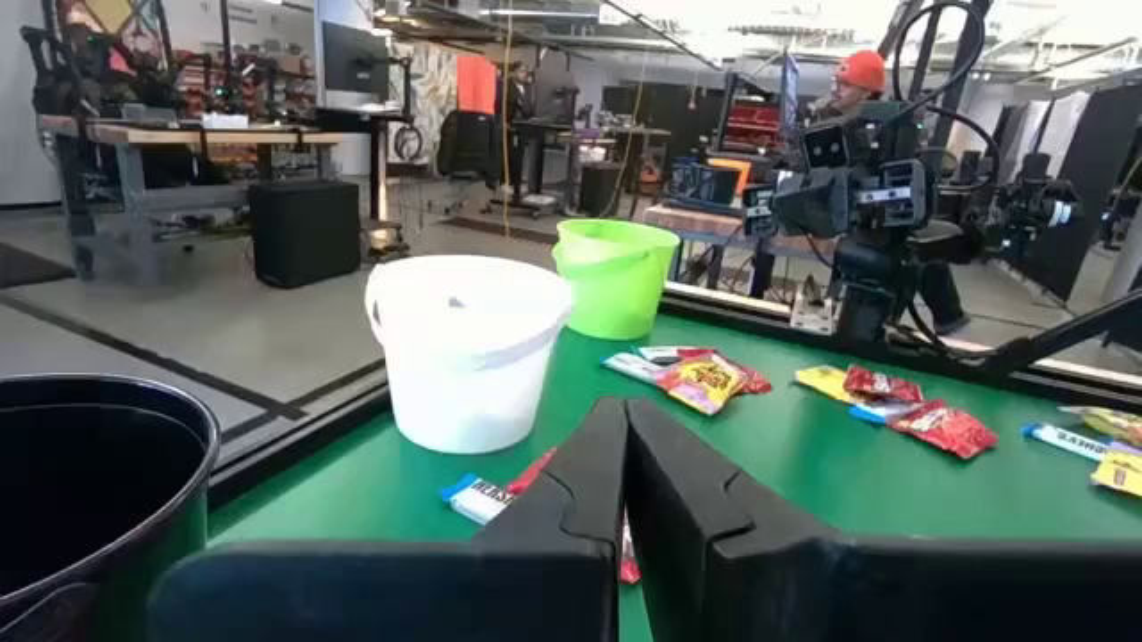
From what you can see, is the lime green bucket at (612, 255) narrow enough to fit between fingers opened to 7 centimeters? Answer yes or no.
no
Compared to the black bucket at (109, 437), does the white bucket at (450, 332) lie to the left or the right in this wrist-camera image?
right
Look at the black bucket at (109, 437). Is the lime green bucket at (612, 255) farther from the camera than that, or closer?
farther
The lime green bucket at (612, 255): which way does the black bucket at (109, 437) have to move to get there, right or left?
right
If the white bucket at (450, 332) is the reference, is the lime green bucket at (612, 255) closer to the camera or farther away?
farther
